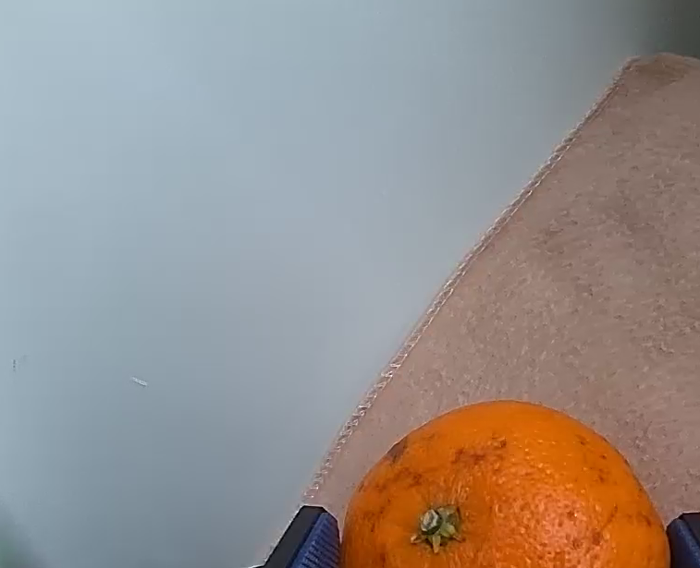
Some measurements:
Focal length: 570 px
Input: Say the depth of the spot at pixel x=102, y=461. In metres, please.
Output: Approximately 0.16 metres
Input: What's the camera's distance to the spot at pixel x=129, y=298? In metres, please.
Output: Approximately 0.15 metres
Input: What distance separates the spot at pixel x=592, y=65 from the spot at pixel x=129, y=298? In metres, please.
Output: Approximately 0.17 metres
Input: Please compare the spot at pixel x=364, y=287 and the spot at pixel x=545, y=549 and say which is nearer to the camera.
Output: The spot at pixel x=545, y=549
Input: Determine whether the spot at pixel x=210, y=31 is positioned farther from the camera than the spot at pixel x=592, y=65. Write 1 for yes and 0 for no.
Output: 0
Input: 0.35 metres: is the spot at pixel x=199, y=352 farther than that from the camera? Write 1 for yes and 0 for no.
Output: 0
